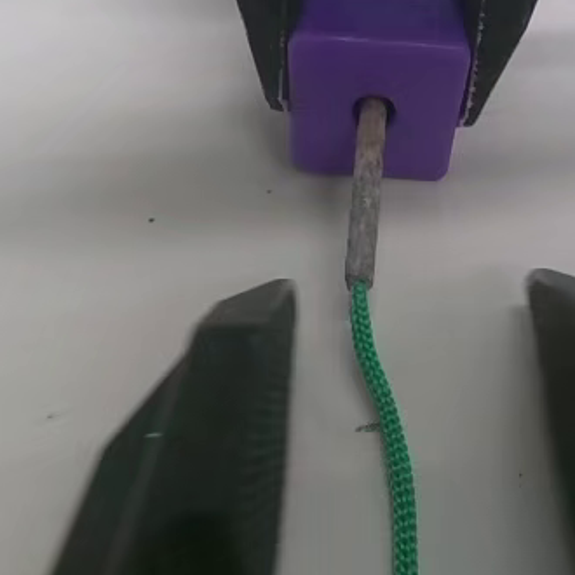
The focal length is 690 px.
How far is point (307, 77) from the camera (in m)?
0.111
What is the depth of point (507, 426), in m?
0.095
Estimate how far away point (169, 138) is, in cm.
13.7
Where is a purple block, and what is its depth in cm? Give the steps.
Location: (378, 63)
Edges: (289, 62), (468, 74)
Apparent size = √((468 − 289)² + (74 − 62)²) = 179 px
Real size ≈ 2.8 cm
Distance from the camera = focal length × real size ÷ apparent size = 690 × 2.8 ÷ 179 = 10.8 cm
